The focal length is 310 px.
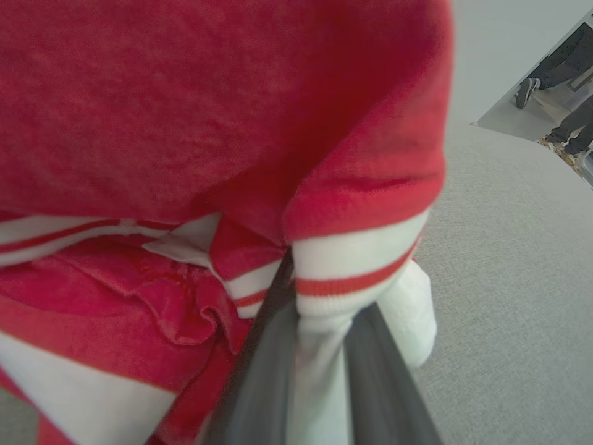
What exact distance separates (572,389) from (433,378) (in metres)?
0.149

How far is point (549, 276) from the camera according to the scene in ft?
1.026

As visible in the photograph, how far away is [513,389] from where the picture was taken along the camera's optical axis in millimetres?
205

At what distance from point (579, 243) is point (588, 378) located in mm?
231

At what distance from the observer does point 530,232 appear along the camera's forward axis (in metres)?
0.356

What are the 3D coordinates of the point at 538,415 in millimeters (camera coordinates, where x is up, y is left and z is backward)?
(-137, -173, -200)

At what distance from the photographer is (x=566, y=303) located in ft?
0.970

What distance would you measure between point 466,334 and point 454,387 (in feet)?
0.148

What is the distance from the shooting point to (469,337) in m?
0.217

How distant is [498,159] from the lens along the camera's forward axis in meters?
0.454

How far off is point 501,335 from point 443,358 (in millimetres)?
73

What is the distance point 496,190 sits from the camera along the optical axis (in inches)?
15.22

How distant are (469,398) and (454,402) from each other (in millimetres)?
15

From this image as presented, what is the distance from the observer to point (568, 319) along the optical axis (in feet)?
0.926

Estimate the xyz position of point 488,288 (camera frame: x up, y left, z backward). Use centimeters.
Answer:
(-5.7, -16.7, -26.0)

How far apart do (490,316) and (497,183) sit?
9.09 inches

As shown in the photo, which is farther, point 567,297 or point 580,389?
point 567,297

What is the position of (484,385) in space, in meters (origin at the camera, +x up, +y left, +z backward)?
(-0.111, -0.128, -0.197)

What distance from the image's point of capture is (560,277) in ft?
1.059
